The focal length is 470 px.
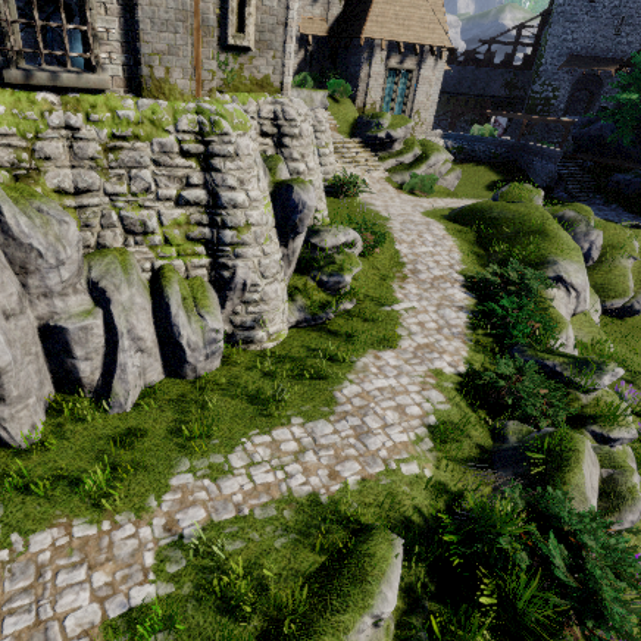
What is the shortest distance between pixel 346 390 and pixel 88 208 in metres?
6.35

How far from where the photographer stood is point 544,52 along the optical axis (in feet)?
165

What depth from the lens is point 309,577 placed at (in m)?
6.27

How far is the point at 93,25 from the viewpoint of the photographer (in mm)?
8045

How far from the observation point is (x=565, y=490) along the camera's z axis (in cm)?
830

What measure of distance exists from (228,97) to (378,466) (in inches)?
396

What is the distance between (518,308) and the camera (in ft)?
45.2

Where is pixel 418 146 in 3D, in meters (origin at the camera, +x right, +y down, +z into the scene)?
(5.40, -9.87, 27.61)

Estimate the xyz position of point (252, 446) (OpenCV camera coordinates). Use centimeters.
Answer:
(-125, 226, 831)

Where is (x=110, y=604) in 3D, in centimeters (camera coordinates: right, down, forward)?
(-263, 356, 558)

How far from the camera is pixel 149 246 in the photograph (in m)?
9.50

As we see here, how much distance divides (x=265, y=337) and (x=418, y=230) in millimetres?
9721

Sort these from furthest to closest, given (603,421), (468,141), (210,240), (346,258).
(468,141), (346,258), (603,421), (210,240)

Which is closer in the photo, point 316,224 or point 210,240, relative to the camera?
point 210,240

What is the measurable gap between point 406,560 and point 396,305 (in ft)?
25.4

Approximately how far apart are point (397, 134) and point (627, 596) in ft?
77.7

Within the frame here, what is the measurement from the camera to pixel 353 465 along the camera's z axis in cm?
824

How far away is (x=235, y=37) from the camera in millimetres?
11959

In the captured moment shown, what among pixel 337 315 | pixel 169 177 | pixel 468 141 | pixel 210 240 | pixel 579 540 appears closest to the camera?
pixel 579 540

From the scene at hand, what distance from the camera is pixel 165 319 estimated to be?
929 centimetres

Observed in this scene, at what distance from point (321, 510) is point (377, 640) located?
75.2 inches

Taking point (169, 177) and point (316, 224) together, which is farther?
point (316, 224)

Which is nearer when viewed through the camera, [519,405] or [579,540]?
[579,540]
